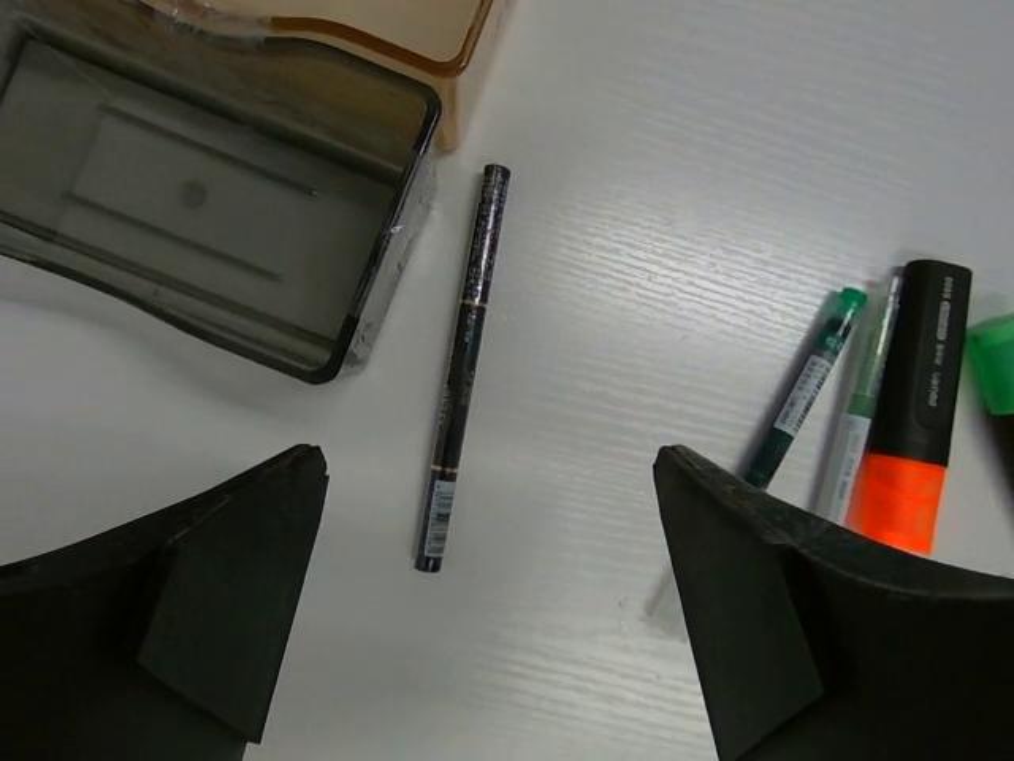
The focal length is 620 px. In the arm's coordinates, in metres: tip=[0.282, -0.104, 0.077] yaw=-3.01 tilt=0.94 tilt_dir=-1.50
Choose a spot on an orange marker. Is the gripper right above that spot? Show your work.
Orange marker: pixel (899, 484)
Spot straight below the gripper: (479, 445)
Offset right in the image ≈ 0.147 m
Offset up in the image ≈ -0.015 m
Image right, in the arm's axes = (cos(yaw), sin(yaw)) = (cos(-3.01), sin(-3.01)) = (-0.991, -0.131)
Image up, in the arm's axes = (-sin(yaw), cos(yaw)) = (0.131, -0.991)
Move = offset right × image right + offset up × image up = 0.147 × (-0.991, -0.131) + (-0.015) × (0.131, -0.991) = (-0.148, -0.004) m
Target = tip + move = (0.282, -0.104) + (-0.148, -0.004) = (0.134, -0.108) m
Distance to move = √((-0.148)² + (-0.004)²) = 0.148 m
Lined up (within 0.02 m)? 0.148 ≥ 0.02, so no
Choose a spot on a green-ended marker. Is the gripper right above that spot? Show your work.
Green-ended marker: pixel (850, 302)
Spot straight below the gripper: (479, 445)
Offset right in the image ≈ 0.134 m
Offset up in the image ≈ 0.050 m
Image right, in the arm's axes = (cos(yaw), sin(yaw)) = (cos(-3.01), sin(-3.01)) = (-0.991, -0.131)
Image up, in the arm's axes = (-sin(yaw), cos(yaw)) = (0.131, -0.991)
Move = offset right × image right + offset up × image up = 0.134 × (-0.991, -0.131) + 0.050 × (0.131, -0.991) = (-0.126, -0.067) m
Target = tip + move = (0.282, -0.104) + (-0.126, -0.067) = (0.156, -0.171) m
Distance to move = √((-0.126)² + (-0.067)²) = 0.143 m
Lined up (within 0.02 m)? 0.143 ≥ 0.02, so no
